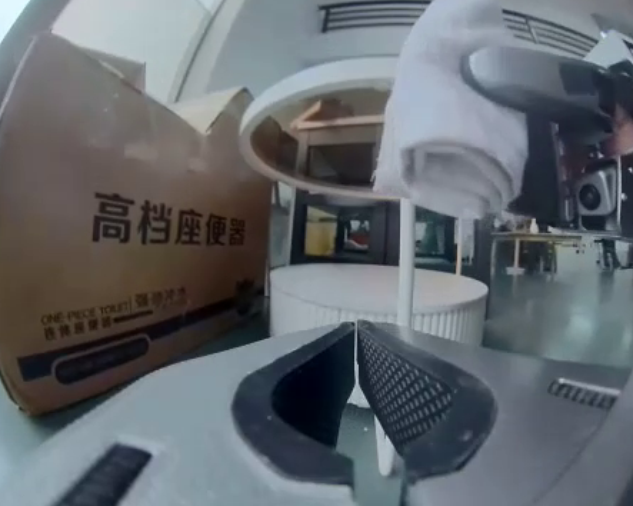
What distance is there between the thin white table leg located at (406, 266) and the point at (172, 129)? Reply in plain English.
About 47.2 cm.

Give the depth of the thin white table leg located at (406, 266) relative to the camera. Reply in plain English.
Close to 17.7 cm.

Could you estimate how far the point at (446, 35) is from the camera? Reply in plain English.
Approximately 6.4 cm.

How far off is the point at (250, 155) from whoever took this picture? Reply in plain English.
About 42.3 cm.

